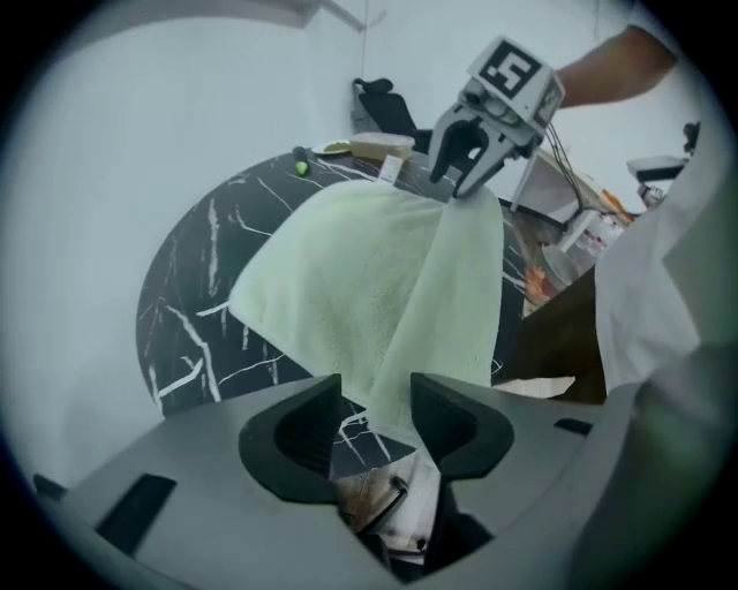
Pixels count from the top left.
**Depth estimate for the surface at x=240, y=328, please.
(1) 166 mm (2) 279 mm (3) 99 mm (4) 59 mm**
1

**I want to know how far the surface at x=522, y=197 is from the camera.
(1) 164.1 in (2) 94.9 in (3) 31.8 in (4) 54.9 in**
4

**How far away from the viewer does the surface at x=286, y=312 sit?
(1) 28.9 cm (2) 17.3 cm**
2

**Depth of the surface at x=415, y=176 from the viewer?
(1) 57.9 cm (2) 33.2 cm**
2

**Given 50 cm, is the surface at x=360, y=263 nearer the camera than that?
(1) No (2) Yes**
2

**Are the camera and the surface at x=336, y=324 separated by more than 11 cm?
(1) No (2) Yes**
2

